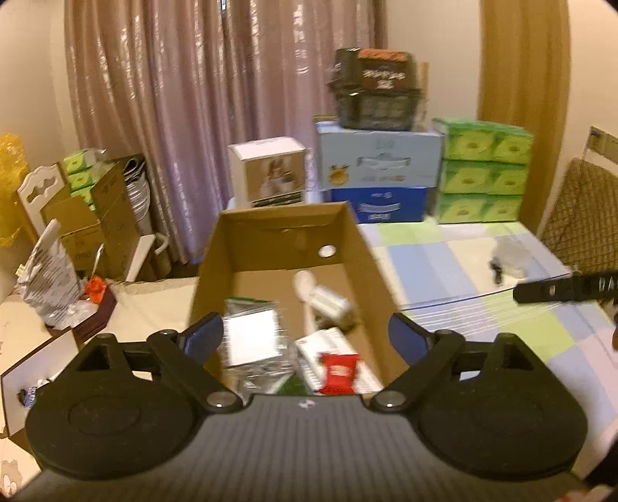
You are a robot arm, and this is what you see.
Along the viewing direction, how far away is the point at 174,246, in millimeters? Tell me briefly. Estimated at 1716 mm.
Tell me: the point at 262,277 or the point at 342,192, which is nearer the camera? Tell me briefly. The closer one is the point at 262,277.
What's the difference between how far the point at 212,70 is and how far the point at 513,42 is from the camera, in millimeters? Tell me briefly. That's about 684 mm.
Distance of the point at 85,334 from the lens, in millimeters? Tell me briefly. Roughly 684 mm.
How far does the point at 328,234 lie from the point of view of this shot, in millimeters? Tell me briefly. Somewhere near 504 mm.
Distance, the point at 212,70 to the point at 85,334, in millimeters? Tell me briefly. Best guess: 1340 mm.
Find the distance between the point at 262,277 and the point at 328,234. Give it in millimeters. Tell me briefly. Around 144 mm, point to point.
